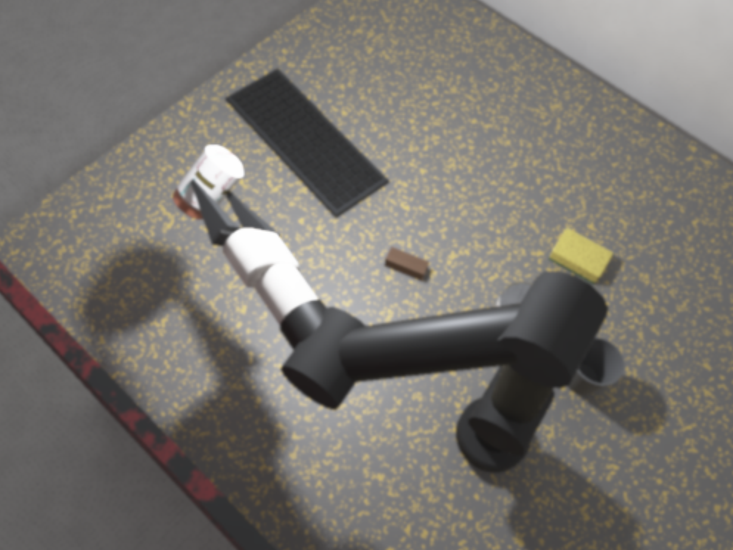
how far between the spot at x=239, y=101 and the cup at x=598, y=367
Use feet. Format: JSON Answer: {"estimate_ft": 2.8}
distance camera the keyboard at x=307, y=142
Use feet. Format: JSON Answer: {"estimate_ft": 4.6}
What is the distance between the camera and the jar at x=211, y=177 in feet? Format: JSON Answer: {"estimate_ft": 3.3}
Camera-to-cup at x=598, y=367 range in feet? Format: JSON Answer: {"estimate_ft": 4.0}
